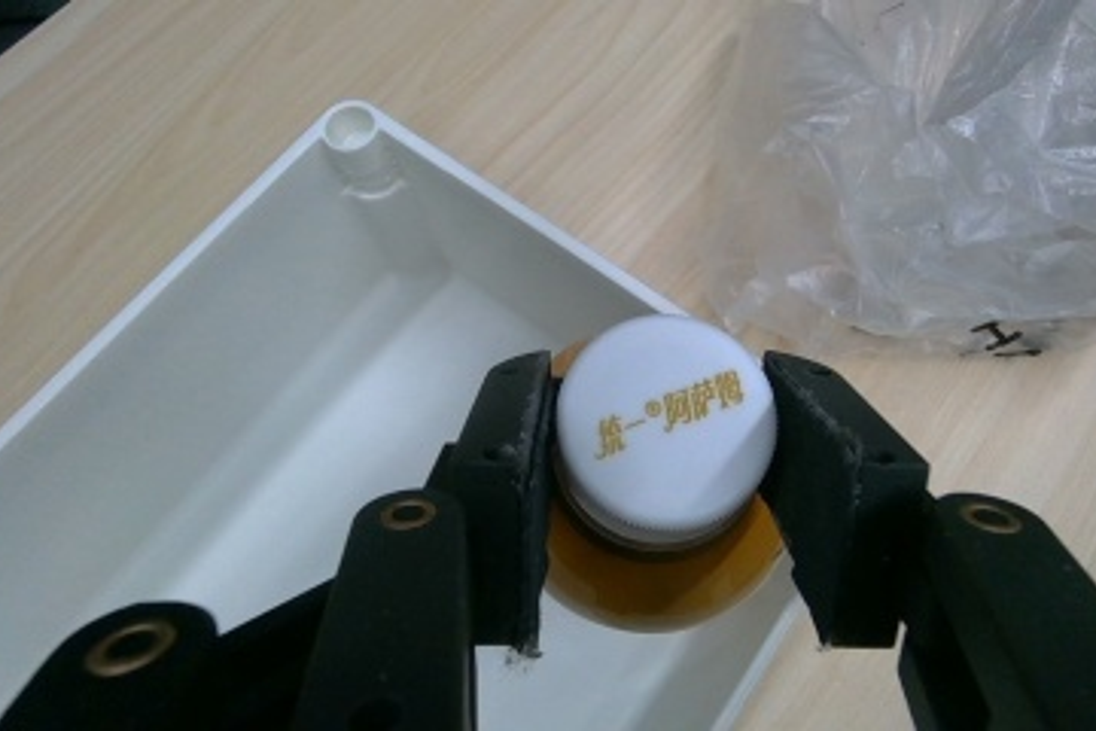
From the lens, the white tray is about 253 mm away.
The white cap is roughly 29 mm across.
The camera is separated from the white cap by 90 mm.
